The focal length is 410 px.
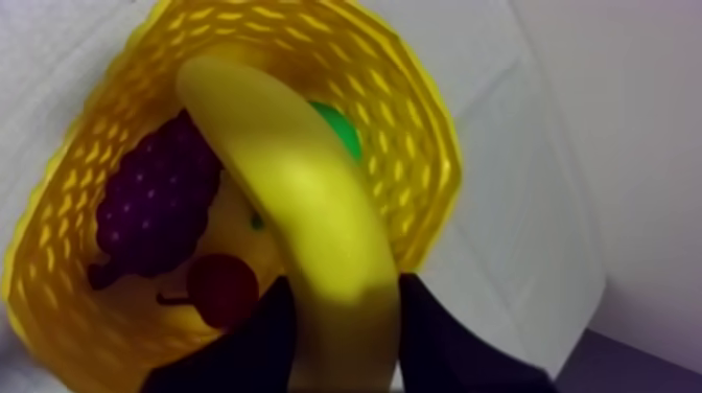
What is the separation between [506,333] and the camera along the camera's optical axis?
1.430 ft

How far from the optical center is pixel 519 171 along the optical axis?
0.397m

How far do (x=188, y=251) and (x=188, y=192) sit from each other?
0.113 feet

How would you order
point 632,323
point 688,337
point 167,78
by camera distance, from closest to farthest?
point 167,78 < point 688,337 < point 632,323

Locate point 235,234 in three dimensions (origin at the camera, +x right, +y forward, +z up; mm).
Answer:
(-77, 236, -22)

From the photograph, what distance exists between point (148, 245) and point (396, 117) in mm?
156

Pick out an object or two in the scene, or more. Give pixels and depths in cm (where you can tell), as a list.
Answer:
- green pear (335,126)
- small red fruit (221,290): 22.4 cm
- open yellow basket (93,125)

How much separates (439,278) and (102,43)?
1.067ft

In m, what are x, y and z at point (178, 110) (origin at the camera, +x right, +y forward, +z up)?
(-0.096, 0.193, 0.046)

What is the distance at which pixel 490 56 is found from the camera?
1.156 ft

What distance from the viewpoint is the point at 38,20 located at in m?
0.169

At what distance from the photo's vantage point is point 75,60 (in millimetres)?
188

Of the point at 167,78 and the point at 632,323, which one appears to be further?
the point at 632,323

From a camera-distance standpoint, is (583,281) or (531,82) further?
(583,281)

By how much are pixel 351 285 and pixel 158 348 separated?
157 mm

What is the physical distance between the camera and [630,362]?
0.624 m

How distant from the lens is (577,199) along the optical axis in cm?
46.9

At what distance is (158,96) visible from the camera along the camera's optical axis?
0.177 m
